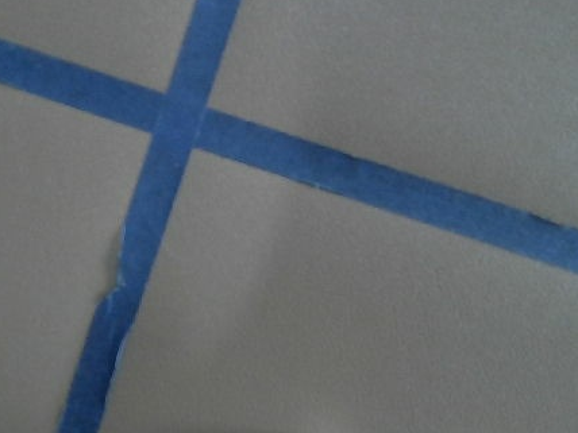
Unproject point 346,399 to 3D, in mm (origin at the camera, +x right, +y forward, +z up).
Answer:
(14, 152, -45)

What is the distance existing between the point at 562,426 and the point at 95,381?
11.4cm

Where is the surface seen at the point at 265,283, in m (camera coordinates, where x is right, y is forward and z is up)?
(-0.006, 0.151, -0.016)

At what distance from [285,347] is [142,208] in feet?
0.160

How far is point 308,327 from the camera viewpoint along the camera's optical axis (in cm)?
15.2

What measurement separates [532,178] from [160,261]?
9.1 cm

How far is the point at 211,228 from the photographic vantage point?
0.494 ft

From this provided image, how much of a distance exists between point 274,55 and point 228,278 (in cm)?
5.5

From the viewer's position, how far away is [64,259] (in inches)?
5.89

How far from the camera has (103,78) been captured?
14.9 cm

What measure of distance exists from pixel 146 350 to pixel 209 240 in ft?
0.102

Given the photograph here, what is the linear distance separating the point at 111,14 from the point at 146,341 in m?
0.080

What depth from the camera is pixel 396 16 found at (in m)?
0.152

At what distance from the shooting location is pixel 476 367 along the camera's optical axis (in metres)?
0.153

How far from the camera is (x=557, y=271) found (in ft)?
0.504

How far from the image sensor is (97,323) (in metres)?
0.150

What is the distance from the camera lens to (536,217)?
0.153 m

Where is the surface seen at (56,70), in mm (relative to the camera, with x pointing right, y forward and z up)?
(-56, 149, 35)
